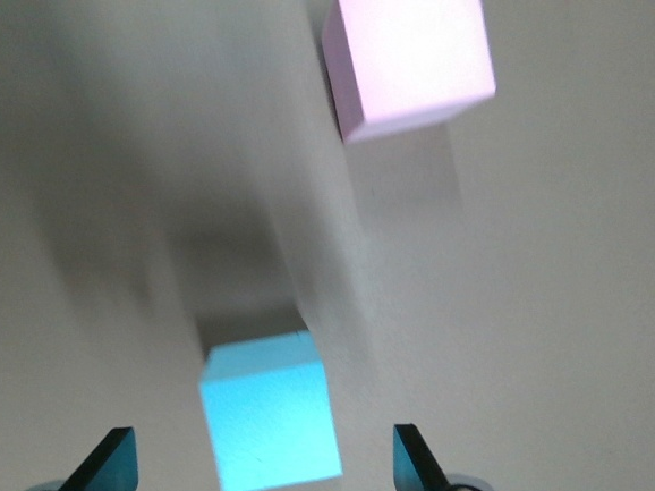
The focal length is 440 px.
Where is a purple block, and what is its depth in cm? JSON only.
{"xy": [409, 61], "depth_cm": 19.0}
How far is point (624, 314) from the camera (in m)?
0.276
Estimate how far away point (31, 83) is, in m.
0.235
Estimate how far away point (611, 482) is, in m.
0.291
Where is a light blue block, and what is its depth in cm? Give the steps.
Position in the image: (263, 388)
Edge pixels: (207, 424), (329, 401)
Size in pixels = sqrt((329 - 207)^2 + (424 - 401)^2) = 124 px
Actual size ≈ 5.5 cm
Depth = focal length * actual size / size in pixels = 440 * 5.5 / 124 = 19.5 cm
